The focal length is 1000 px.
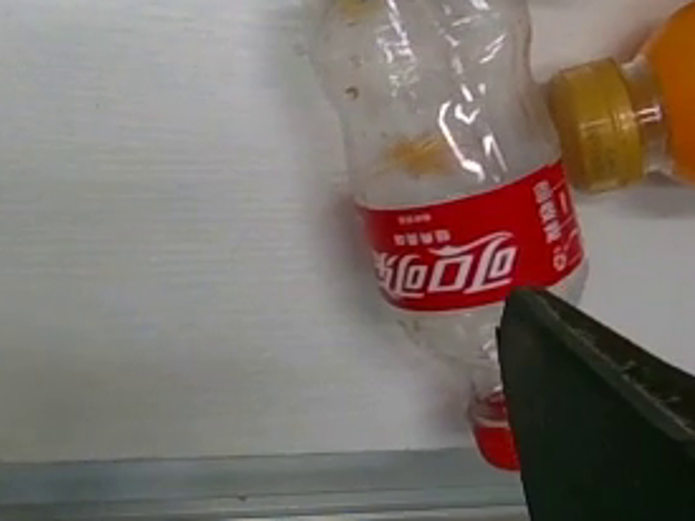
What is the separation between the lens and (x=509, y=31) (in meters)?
0.266

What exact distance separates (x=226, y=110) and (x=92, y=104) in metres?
0.040

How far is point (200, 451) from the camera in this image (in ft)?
1.061

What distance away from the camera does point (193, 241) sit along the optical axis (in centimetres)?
30.7

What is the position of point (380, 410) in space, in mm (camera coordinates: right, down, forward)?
(10, 50, 337)

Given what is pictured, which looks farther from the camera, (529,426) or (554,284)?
(554,284)

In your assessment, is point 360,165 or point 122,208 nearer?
point 360,165

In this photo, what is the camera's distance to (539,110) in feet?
0.917

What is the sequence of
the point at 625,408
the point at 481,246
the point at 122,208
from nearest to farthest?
the point at 625,408 < the point at 481,246 < the point at 122,208

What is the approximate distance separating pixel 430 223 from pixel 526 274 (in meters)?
0.029

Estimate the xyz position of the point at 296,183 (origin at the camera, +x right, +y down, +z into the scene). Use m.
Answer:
(-0.016, -0.024, 0.311)

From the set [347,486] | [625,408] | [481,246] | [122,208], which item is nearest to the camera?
[625,408]

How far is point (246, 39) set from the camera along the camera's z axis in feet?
0.972

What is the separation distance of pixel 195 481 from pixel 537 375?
0.215 meters

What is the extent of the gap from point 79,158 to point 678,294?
20.9cm

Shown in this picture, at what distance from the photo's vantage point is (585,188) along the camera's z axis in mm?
310

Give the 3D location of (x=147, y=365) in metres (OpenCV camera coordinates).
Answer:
(-0.063, 0.033, 0.312)

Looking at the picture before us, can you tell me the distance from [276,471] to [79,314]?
0.085m

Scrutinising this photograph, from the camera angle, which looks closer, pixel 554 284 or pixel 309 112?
pixel 554 284

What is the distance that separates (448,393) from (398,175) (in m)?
0.102

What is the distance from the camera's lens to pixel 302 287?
31.9 cm

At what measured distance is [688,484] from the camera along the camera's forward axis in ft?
0.291

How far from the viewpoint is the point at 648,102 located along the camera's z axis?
0.978 feet
